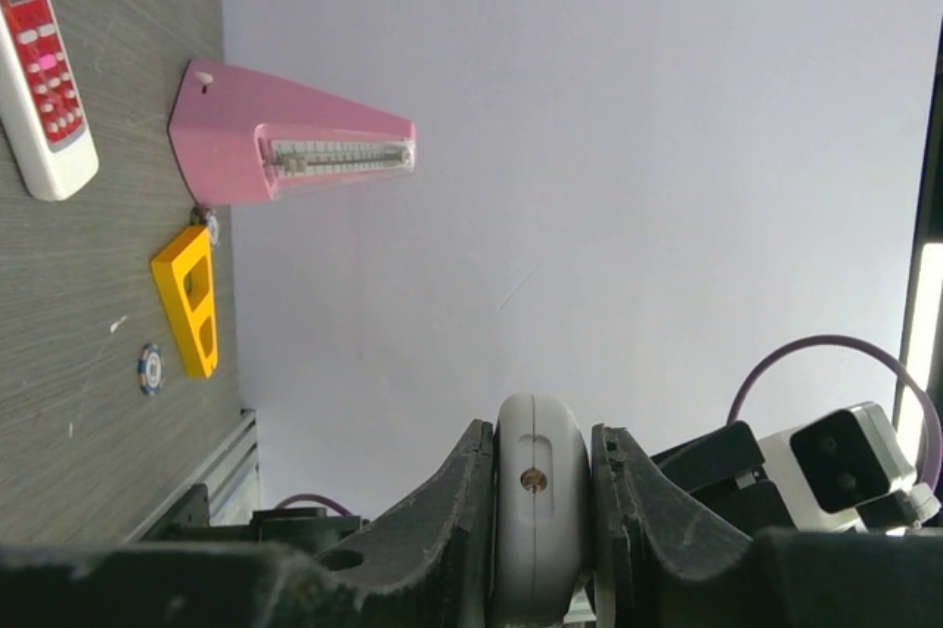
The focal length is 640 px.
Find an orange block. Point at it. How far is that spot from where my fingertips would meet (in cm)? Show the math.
Where the fingertips would meet: at (551, 434), depth ≈ 14.9 cm
Orange block: at (185, 261), depth ≈ 52.2 cm
Forward = object depth - fingertip depth = 52.2 - 14.9 = 37.3 cm
Right of the fingertips ≈ -31.1 cm
Down from the fingertips ≈ -9.6 cm
Distance = √(forward² + right² + down²) = √(37.3² + (-31.1)² + (-9.6)²) = 49.5 cm
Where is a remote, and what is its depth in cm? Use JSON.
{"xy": [19, 59], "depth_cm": 30.7}
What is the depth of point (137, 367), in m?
0.471
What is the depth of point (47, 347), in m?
0.357
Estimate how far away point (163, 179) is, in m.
0.515
